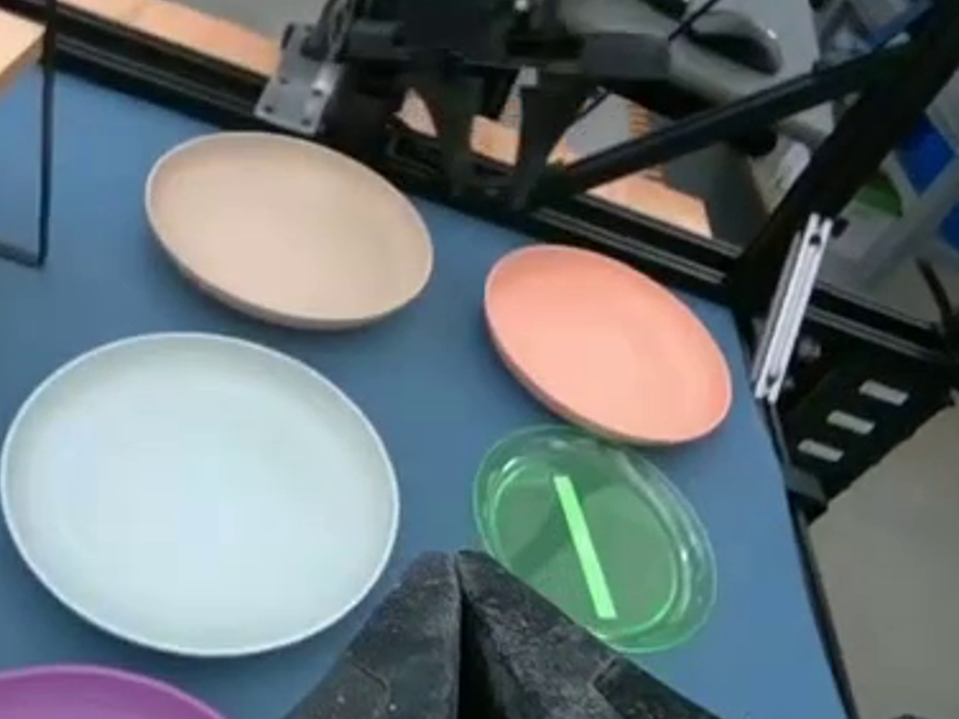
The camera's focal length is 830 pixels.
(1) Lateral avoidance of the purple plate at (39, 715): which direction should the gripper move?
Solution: right
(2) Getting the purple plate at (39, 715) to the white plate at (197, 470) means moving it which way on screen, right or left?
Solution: right
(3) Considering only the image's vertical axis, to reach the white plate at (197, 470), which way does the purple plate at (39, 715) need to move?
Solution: up
